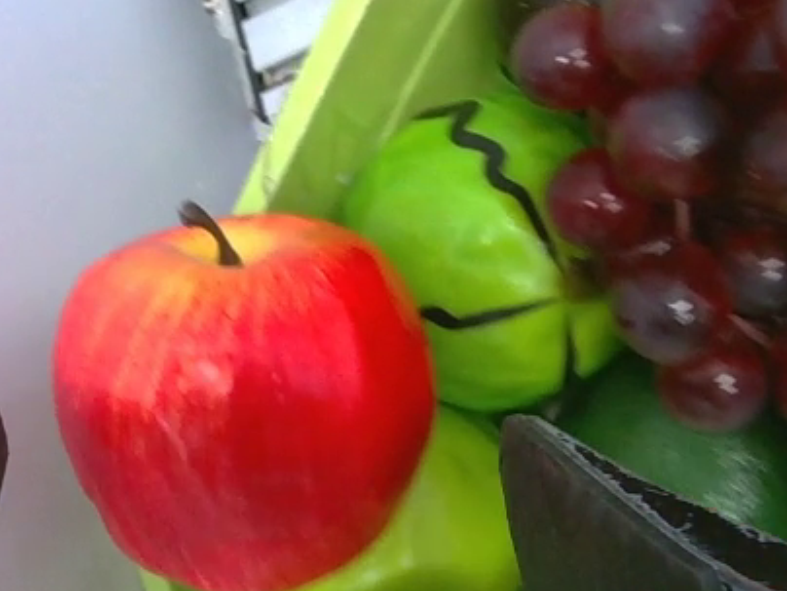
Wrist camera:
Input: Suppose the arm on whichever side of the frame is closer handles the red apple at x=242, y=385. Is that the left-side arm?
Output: yes
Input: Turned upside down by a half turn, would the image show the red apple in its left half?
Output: no
